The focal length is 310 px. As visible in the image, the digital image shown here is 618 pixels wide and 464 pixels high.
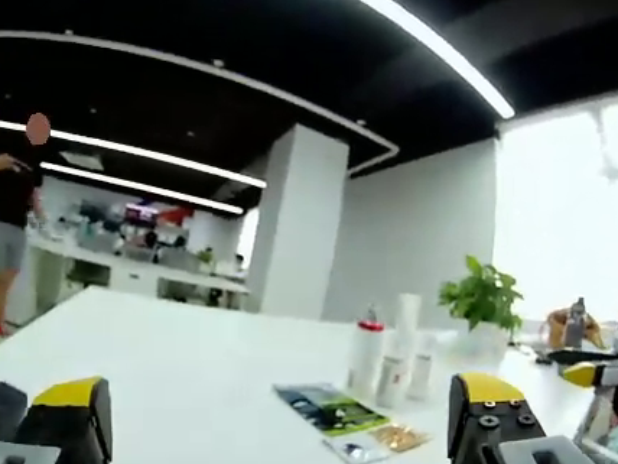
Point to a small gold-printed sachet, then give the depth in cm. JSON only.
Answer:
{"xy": [397, 438], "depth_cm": 31.7}

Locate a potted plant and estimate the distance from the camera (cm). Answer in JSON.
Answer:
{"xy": [482, 302], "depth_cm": 97.4}

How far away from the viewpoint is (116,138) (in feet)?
12.952

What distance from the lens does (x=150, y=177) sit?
5.121m

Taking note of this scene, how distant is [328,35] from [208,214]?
12.528ft

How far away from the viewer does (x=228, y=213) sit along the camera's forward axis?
5.295 metres

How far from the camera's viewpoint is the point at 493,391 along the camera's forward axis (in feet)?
0.276

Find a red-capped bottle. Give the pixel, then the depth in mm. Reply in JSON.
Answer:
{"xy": [367, 357], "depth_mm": 479}

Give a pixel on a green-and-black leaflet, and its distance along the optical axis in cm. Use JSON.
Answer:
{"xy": [324, 408], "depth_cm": 39.4}

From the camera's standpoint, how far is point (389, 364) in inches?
17.33

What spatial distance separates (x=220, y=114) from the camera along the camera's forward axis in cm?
333.7

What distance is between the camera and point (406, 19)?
150.5 centimetres

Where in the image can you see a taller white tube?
(403, 346)

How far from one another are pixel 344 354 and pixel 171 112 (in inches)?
141.64

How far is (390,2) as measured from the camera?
4.596ft

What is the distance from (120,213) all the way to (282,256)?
140.78 inches

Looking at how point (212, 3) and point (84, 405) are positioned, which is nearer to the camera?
point (84, 405)

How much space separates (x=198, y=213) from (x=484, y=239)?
4386 mm

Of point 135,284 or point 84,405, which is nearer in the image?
point 84,405

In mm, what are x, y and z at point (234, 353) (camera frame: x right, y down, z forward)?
(-153, 257, 598)

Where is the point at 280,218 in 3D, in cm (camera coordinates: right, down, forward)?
(-27.9, -12.9, 304.8)
